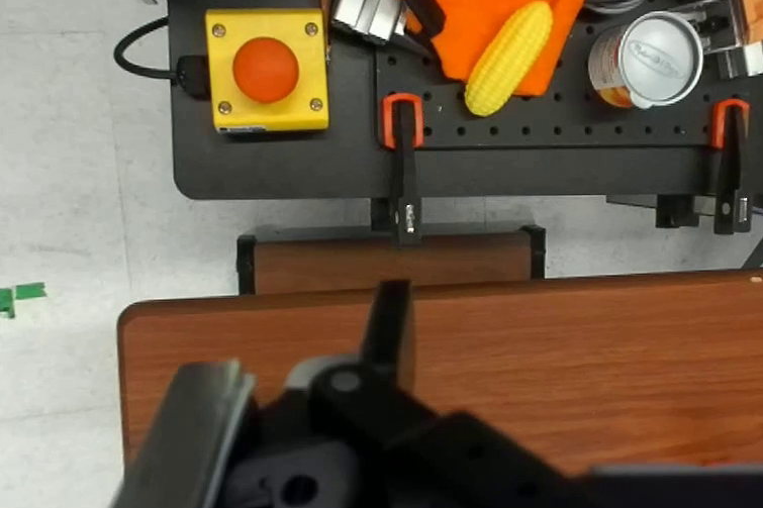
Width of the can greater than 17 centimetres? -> No.
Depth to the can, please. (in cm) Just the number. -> 52.9
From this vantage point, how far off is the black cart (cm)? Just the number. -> 58.9
